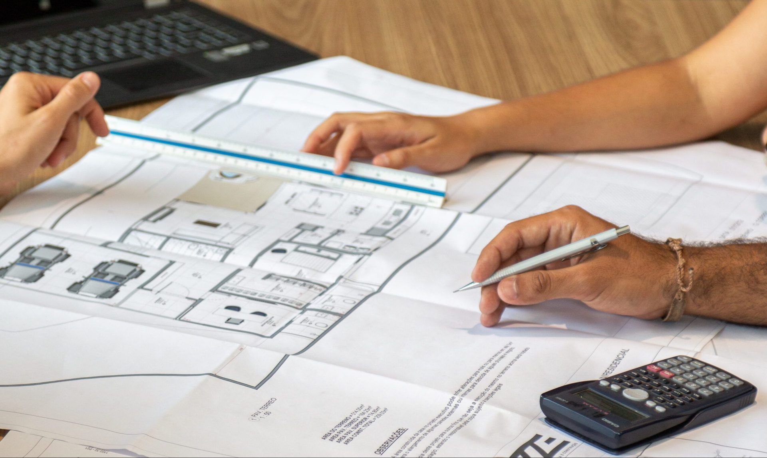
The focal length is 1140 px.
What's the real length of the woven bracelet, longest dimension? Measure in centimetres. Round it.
About 6 cm.
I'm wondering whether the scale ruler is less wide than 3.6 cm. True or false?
True.
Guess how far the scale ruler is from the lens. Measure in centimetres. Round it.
About 106 cm.
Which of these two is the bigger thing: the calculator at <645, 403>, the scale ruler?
The scale ruler.
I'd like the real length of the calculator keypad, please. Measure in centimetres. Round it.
About 9 cm.
